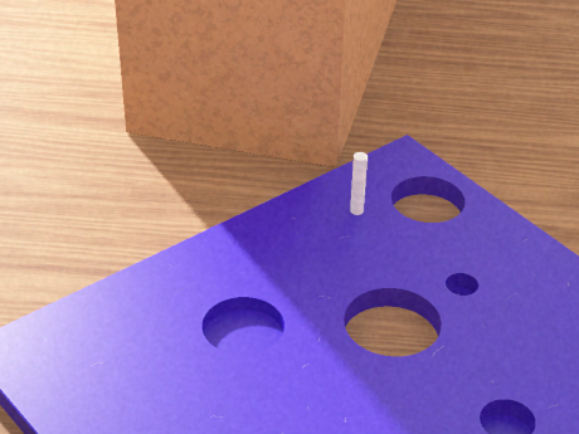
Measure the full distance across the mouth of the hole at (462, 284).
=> 12 millimeters
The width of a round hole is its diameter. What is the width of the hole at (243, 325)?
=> 28 millimeters
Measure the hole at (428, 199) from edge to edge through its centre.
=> 28 millimeters
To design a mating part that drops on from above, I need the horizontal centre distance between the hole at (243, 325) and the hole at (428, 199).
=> 97 millimeters
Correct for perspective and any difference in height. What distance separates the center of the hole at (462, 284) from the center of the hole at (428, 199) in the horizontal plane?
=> 48 millimeters
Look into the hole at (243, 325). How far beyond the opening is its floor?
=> 6 millimeters
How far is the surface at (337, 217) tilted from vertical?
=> 90 deg
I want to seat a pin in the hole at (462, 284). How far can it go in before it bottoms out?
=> 7 millimeters
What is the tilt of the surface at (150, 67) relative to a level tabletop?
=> 90 deg
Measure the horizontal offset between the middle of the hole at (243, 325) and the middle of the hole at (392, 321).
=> 51 millimeters
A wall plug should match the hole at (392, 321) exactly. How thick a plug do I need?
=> 33 millimeters
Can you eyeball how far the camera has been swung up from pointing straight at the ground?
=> 50 deg
